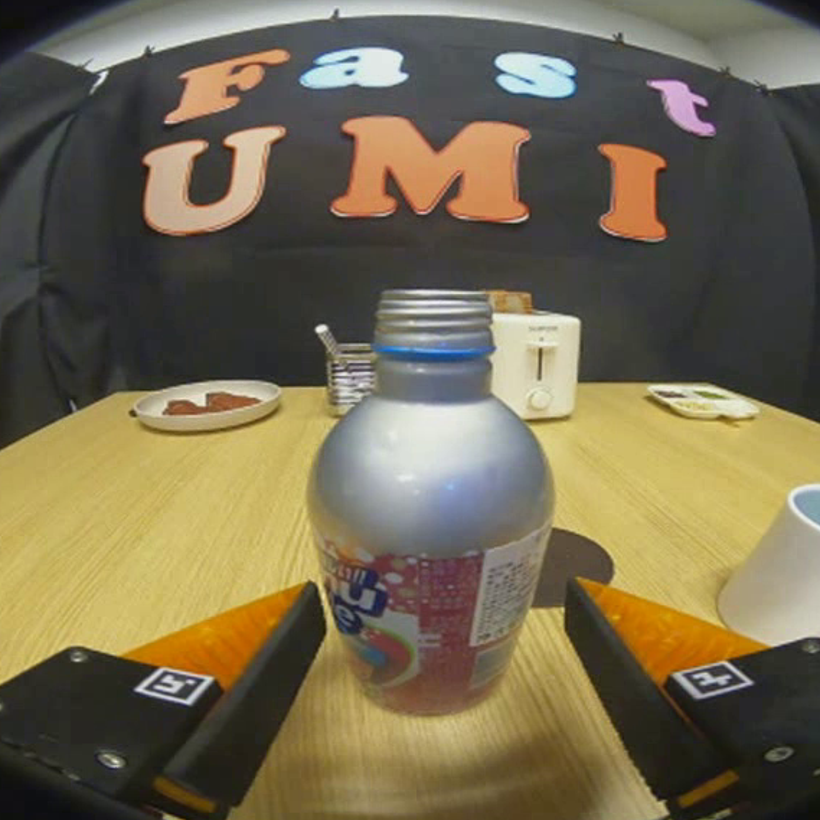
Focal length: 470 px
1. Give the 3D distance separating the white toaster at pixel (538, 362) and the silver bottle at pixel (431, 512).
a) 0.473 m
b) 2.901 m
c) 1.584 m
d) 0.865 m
a)
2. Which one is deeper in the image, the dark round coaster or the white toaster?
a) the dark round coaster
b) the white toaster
b)
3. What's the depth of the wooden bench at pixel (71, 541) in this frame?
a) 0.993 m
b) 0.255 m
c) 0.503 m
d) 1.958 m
b)
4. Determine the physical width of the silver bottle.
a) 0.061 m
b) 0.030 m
a)
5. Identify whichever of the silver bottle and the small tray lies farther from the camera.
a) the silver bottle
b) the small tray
b)
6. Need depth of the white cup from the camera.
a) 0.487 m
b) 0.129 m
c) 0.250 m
b)
